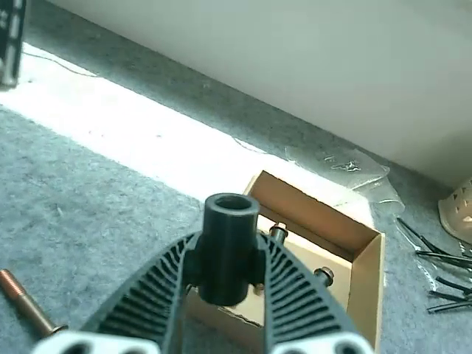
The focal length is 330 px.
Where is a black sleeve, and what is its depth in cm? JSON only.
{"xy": [229, 247], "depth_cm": 10.9}
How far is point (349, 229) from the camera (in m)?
0.359
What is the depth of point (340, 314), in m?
0.084
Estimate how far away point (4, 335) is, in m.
0.225
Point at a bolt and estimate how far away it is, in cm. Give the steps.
Location: (25, 303)
Edges: (19, 313), (32, 299)
Apparent size = √((32 − 19)² + (313 − 299)²) = 19 px
Actual size ≈ 1.3 cm
Distance = focal length × actual size ÷ apparent size = 330 × 1.3 ÷ 19 = 22.6 cm
